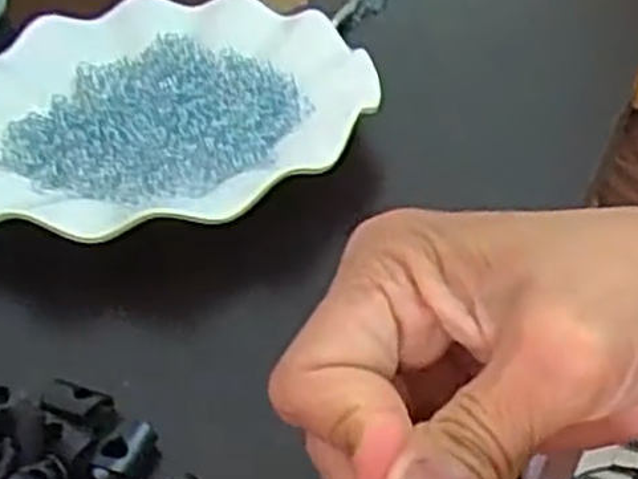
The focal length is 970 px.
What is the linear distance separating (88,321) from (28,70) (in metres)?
0.146

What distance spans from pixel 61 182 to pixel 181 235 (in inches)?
2.84

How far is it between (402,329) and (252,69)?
247 mm

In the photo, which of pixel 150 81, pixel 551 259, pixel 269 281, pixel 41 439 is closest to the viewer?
pixel 551 259

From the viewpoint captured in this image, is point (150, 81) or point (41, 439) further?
point (150, 81)

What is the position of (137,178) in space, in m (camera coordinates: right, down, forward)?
(-0.073, -0.024, 0.395)

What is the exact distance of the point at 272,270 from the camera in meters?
0.375

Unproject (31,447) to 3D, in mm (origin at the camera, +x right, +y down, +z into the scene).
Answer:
(-82, 59, 279)

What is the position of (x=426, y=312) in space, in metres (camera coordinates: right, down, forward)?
(0.024, 0.017, 0.220)

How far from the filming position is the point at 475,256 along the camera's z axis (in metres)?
0.218

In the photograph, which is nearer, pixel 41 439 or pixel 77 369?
pixel 41 439

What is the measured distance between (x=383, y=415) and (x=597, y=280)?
53 millimetres

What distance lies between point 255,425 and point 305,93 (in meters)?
0.142

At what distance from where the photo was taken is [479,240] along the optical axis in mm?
220

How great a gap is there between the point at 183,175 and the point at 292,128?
50mm

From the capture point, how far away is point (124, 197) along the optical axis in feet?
1.278

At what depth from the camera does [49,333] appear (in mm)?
375

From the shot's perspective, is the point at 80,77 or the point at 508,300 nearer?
the point at 508,300

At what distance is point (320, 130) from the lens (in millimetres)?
398

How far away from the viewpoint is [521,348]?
0.194m

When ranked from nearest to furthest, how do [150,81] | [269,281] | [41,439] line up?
[41,439] < [269,281] < [150,81]

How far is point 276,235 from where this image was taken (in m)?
0.368

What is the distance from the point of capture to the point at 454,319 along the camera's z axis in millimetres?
219
